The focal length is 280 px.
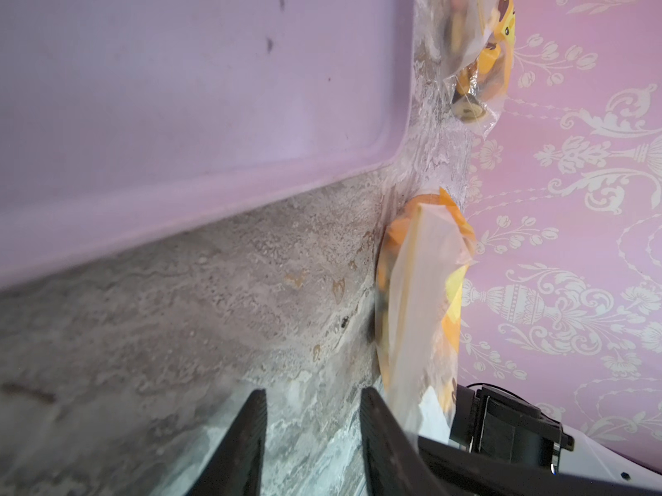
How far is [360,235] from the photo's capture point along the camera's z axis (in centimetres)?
17.5

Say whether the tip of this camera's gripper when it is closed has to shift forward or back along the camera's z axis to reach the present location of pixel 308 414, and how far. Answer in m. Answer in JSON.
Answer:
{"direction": "forward", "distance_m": 0.057}

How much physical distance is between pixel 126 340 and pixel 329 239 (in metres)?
0.10

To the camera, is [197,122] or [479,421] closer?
[197,122]

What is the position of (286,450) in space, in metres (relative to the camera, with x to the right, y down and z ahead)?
(-0.023, 0.095, 0.139)

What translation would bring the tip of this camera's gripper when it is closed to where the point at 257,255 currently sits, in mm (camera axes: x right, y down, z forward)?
(-22, -46, 7)

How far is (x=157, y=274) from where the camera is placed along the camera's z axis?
7.2cm

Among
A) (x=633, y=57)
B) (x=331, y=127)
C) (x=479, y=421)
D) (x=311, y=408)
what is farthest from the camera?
(x=633, y=57)

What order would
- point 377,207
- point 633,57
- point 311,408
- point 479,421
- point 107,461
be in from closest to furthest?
point 107,461, point 311,408, point 377,207, point 479,421, point 633,57

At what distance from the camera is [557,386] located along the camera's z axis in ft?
1.97

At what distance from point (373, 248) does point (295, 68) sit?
122 millimetres

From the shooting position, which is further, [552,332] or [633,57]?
[552,332]

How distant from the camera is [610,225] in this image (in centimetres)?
49.4

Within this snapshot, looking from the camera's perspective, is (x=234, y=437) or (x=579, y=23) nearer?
(x=234, y=437)

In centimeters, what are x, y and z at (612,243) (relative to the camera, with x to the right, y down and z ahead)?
(47.4, -0.8, 49.8)

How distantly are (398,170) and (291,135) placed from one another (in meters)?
0.13

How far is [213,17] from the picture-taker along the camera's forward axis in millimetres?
71

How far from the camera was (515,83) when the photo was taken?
507 millimetres

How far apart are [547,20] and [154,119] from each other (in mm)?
645

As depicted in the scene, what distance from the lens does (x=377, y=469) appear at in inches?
3.12

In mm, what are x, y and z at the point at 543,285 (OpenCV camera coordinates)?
(410, 67, 565)

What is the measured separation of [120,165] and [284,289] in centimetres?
7.4

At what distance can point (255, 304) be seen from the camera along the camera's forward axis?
0.11 meters

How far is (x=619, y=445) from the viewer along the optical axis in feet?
1.88

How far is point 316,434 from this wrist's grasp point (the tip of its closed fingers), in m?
0.09

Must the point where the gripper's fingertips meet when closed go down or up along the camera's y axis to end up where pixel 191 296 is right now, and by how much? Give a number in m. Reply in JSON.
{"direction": "up", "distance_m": 0.035}

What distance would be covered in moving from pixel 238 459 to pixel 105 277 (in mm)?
51
